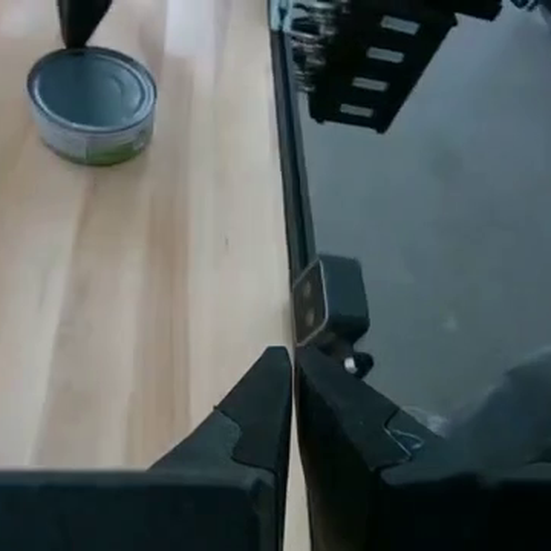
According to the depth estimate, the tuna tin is 34.0 centimetres from the camera.
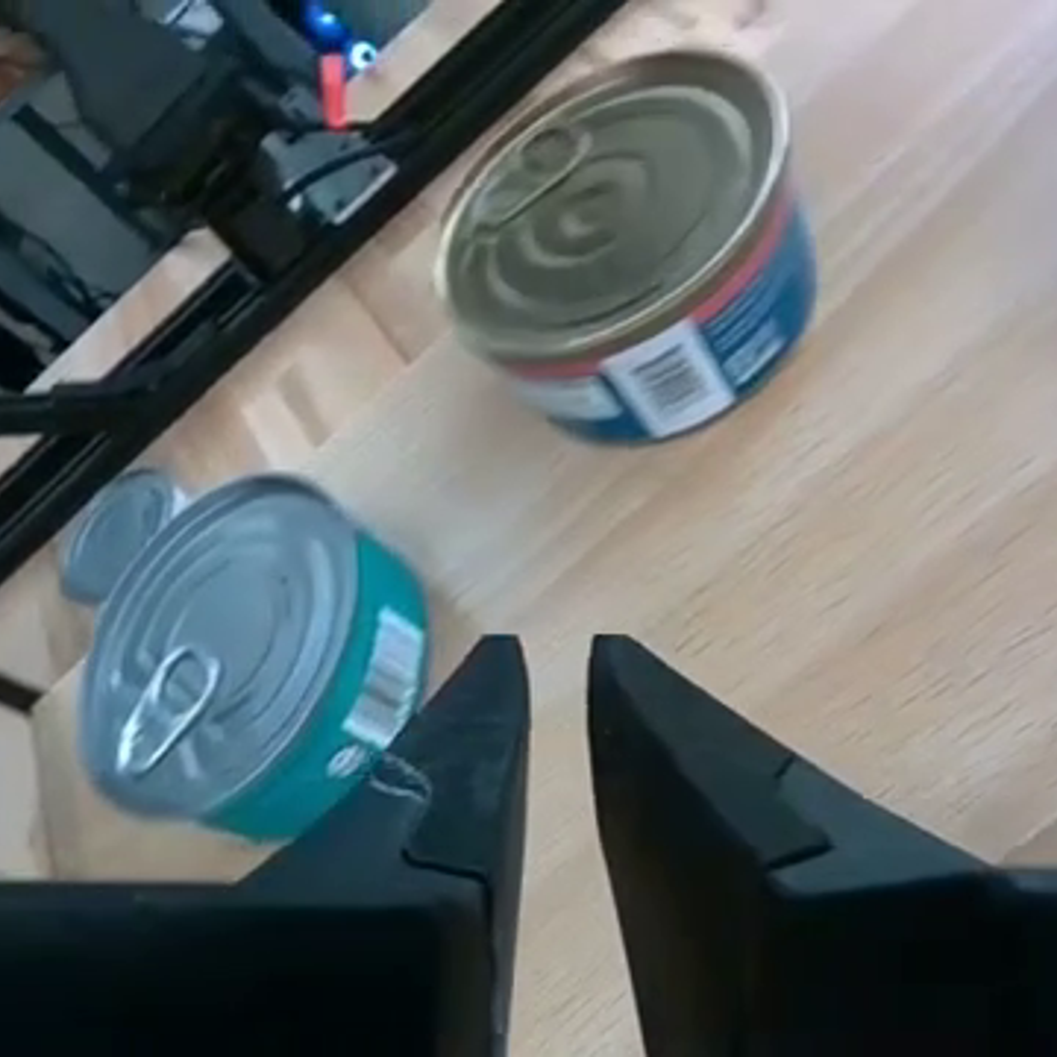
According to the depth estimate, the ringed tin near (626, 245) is 20.1 centimetres from the camera.
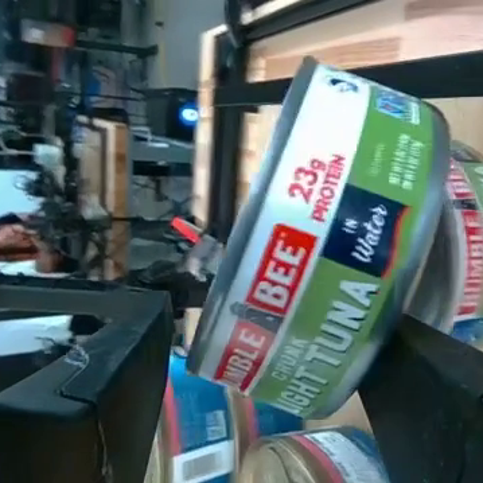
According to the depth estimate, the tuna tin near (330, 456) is 17.9 centimetres from the camera.
